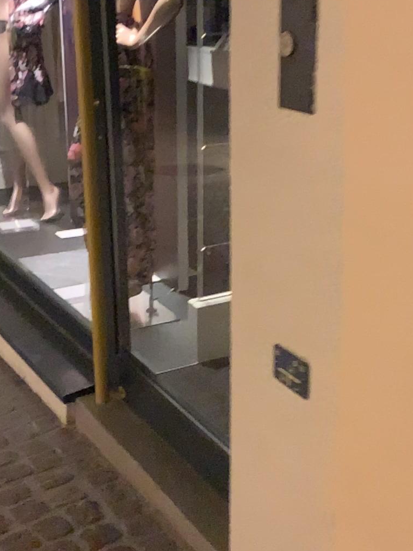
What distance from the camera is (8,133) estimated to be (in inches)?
190

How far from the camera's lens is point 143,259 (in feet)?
8.97

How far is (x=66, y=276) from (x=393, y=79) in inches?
101

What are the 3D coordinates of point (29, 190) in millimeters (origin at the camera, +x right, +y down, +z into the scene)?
(-980, -472, 4863)

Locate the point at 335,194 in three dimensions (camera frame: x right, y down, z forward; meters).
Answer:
(0.20, -0.12, 1.32)

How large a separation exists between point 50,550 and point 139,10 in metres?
1.46

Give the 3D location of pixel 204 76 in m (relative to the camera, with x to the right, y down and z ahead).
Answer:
(0.00, -0.57, 2.46)

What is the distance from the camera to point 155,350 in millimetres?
3153

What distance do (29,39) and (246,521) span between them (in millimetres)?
3494

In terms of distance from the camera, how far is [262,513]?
1.75 metres

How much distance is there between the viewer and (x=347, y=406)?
140cm

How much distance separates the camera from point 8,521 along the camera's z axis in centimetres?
238

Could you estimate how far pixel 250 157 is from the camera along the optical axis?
1.52m

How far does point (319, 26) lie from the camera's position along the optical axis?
1303 mm

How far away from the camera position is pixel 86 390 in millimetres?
2877
